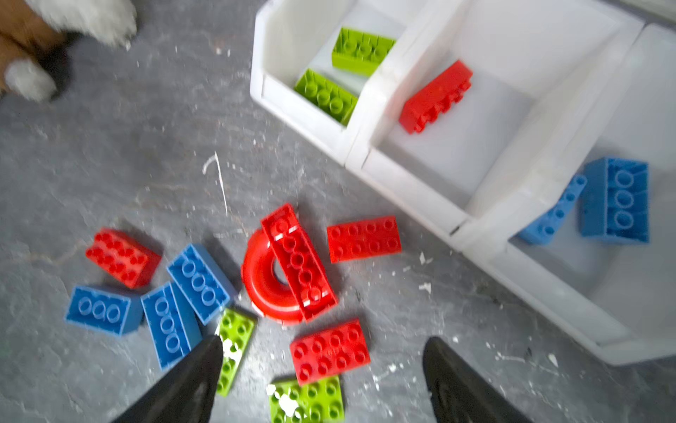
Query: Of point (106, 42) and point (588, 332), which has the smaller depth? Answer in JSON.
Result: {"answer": "point (588, 332)"}
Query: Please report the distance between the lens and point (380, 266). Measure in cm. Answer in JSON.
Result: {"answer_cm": 22.5}
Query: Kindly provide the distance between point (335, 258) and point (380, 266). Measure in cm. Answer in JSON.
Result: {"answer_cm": 4.6}
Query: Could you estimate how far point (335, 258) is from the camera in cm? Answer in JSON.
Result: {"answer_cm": 21.3}
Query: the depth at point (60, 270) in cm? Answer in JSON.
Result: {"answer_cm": 26.2}
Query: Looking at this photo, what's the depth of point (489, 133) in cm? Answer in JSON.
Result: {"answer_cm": 23.2}
